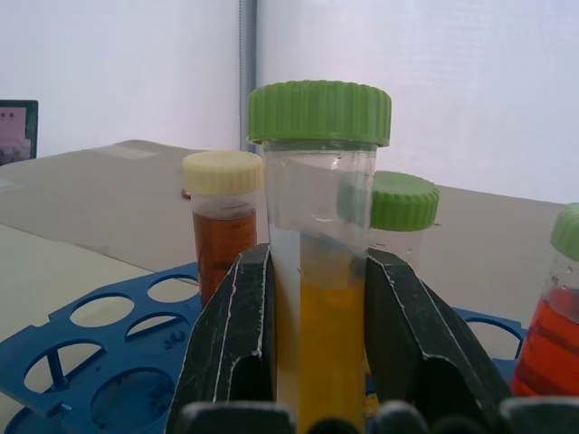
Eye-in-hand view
Suppose a tracker confused the two and placed the green cap at pixel <322, 108> at the pale yellow cap at pixel <212, 172>'s location. In the image, is its error toward the left or right?
(A) right
(B) left
(B) left
If the green cap at pixel <322, 108> were nudged slightly to the left from the camera's view, would the green cap at pixel <322, 108> and the pale yellow cap at pixel <212, 172> end up closer together or further apart?
(A) further apart
(B) closer together
(B) closer together
